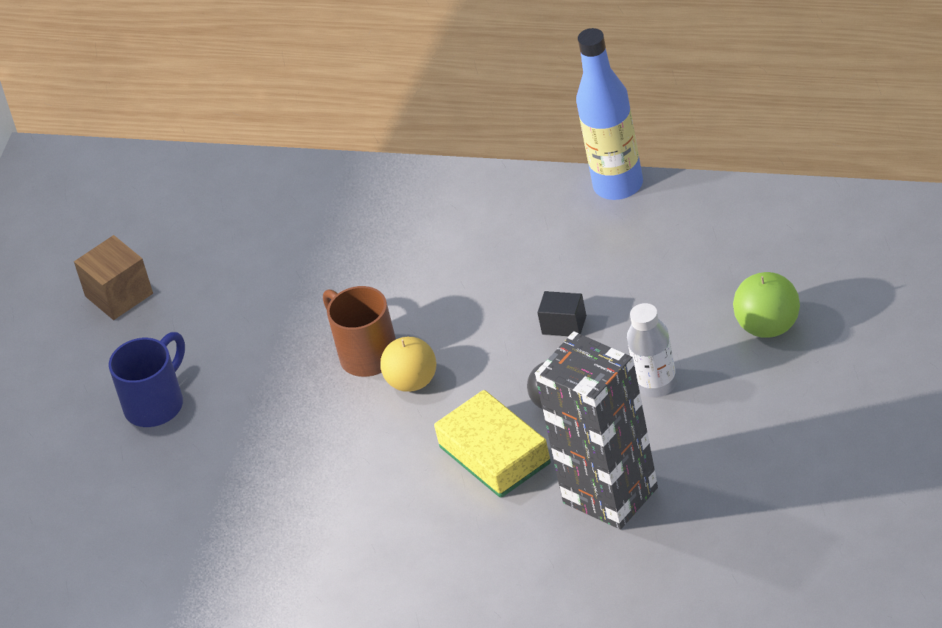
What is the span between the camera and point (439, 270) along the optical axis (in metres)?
4.656

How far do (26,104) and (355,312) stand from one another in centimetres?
189.7

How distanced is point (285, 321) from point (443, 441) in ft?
0.997

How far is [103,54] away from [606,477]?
2.332 metres

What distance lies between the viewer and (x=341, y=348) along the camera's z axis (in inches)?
178.60

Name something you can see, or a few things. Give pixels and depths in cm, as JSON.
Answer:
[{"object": "mug", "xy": [359, 328], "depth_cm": 449.9}]

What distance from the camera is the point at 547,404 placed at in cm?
424.8

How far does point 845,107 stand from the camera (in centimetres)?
603.7

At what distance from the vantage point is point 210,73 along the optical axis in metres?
6.331

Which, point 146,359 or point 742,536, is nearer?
point 742,536

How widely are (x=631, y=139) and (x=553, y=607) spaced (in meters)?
0.648

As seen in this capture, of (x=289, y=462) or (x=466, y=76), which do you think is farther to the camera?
(x=466, y=76)

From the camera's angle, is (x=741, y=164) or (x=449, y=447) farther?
(x=741, y=164)

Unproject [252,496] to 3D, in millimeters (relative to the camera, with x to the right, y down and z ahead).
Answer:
(-243, 204, 4451)

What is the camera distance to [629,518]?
433.5 centimetres

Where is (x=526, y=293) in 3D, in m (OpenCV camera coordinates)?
(0.064, -0.023, 4.606)

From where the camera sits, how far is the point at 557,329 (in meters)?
4.541

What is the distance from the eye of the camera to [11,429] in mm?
4586
